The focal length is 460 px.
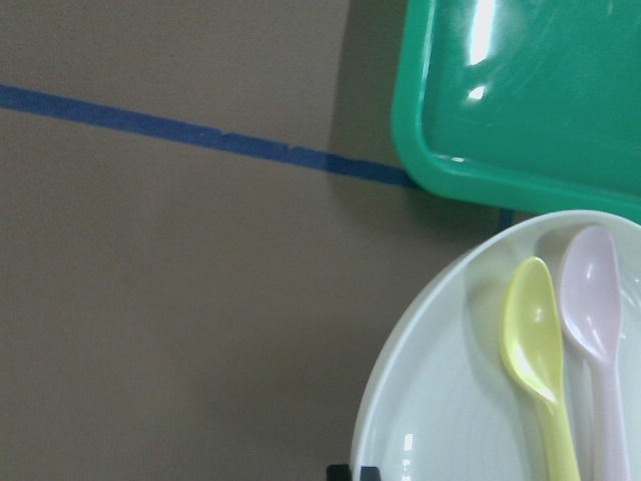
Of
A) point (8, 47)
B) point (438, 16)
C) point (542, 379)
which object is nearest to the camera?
point (542, 379)

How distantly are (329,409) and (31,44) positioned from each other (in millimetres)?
227

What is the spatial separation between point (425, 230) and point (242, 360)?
121 millimetres

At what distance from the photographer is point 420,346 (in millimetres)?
163

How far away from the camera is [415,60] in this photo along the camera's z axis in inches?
9.01

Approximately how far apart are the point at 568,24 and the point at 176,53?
232 millimetres

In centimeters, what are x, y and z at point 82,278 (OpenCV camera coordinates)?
(-11.0, 1.7, 21.6)

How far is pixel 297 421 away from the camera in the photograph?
246mm

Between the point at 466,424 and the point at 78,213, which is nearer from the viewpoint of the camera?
the point at 466,424

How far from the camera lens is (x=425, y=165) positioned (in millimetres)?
231

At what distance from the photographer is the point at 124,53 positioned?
0.711ft

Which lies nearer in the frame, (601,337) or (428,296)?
(428,296)

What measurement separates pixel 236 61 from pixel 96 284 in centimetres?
12.7

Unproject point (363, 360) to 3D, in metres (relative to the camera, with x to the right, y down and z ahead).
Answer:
(0.023, 0.065, 0.255)

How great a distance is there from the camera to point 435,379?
16.6 cm

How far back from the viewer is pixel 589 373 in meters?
0.18

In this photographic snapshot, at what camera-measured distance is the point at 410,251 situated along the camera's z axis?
0.26 m

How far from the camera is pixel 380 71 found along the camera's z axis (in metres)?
0.25

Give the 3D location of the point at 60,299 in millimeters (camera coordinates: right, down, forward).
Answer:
(-120, 26, 213)

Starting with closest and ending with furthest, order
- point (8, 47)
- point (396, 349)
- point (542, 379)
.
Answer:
point (396, 349), point (542, 379), point (8, 47)

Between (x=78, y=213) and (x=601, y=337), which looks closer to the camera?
(x=601, y=337)

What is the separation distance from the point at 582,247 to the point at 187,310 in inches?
6.95

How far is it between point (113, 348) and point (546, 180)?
0.25 m
